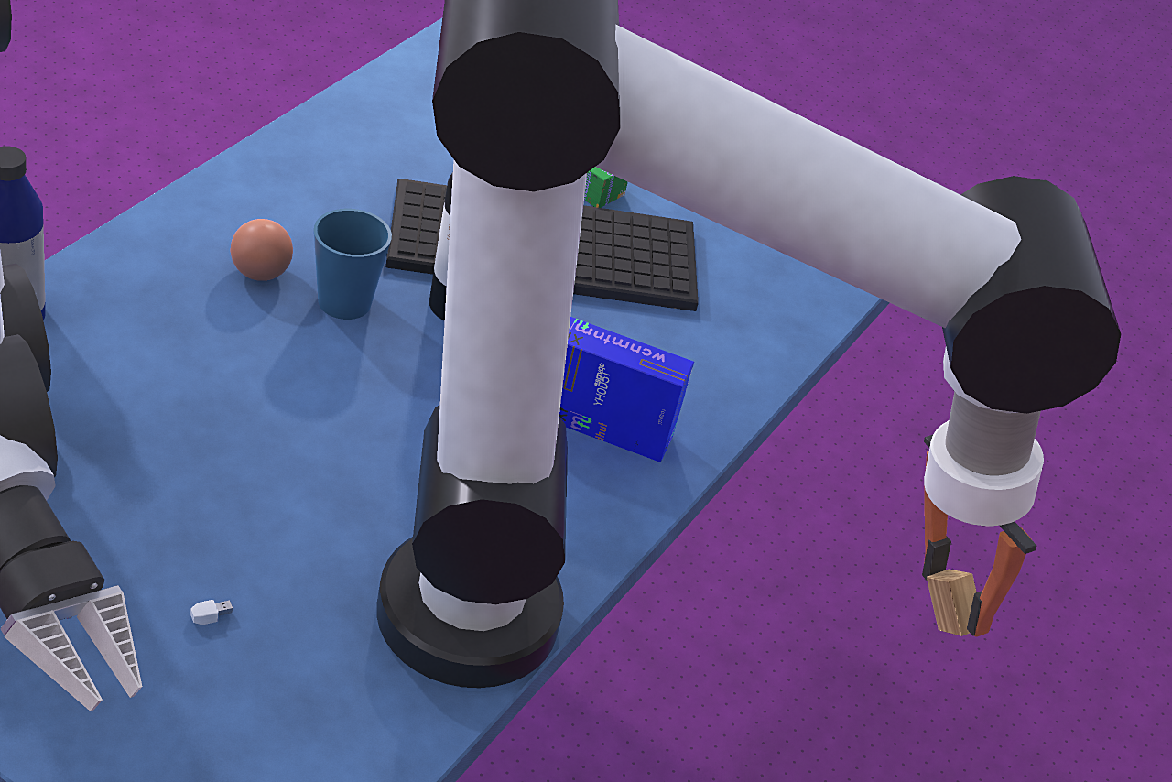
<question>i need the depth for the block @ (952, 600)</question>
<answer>1.42 meters</answer>
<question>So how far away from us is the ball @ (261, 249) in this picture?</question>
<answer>1.68 meters</answer>
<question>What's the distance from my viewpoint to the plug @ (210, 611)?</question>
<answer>1.41 meters</answer>
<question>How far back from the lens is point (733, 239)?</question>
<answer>1.89 meters</answer>
